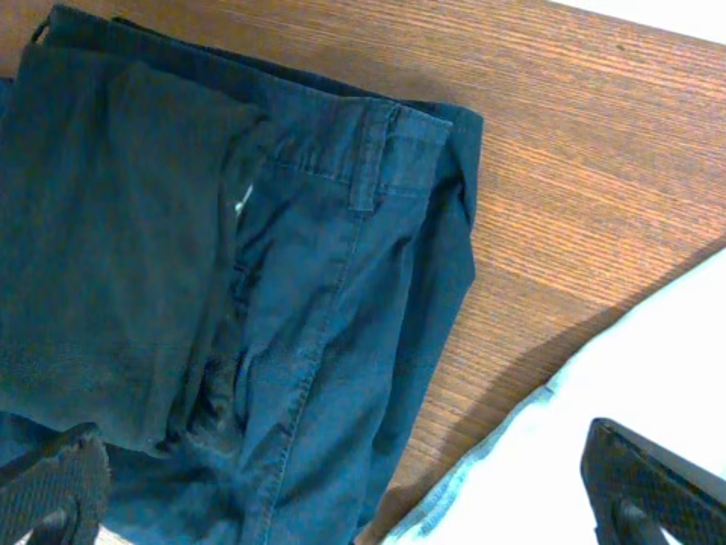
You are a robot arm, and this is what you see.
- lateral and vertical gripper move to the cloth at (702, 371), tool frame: Right 172 millimetres, down 75 millimetres
